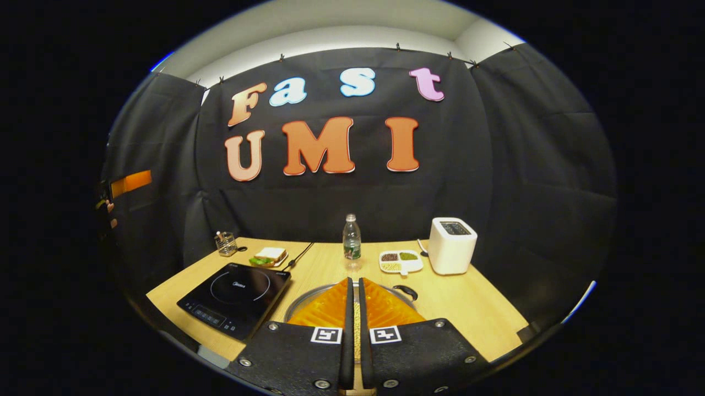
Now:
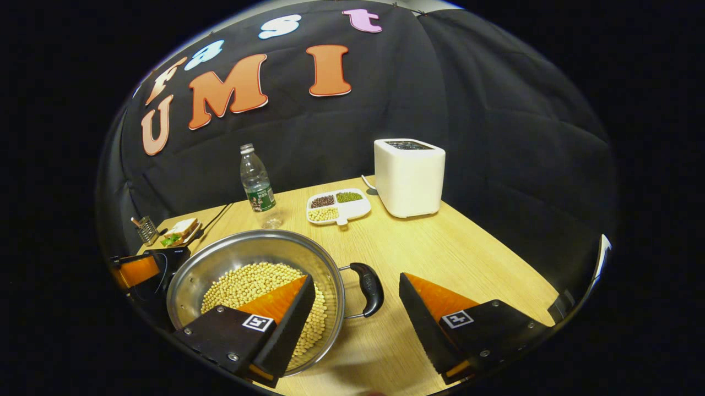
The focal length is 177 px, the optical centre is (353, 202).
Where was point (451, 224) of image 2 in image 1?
[473, 281]
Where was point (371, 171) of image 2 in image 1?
[425, 237]
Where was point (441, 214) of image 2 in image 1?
[467, 274]
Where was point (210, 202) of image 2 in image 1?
[290, 235]
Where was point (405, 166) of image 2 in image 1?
[449, 244]
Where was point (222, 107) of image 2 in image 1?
[316, 164]
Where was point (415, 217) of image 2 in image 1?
[450, 275]
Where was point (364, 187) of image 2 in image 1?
[419, 250]
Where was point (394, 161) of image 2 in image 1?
[443, 240]
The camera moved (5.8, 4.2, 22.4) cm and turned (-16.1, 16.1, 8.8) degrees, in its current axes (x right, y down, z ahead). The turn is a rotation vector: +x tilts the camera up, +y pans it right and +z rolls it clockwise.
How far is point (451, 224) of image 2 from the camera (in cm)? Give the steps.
In image 1: (473, 281)
Lens distortion: too large to triangulate
Estimated depth ≈ 34.8 cm
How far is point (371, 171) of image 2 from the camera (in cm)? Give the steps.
In image 1: (425, 237)
Lens distortion: too large to triangulate
Estimated depth ≈ 77.7 cm
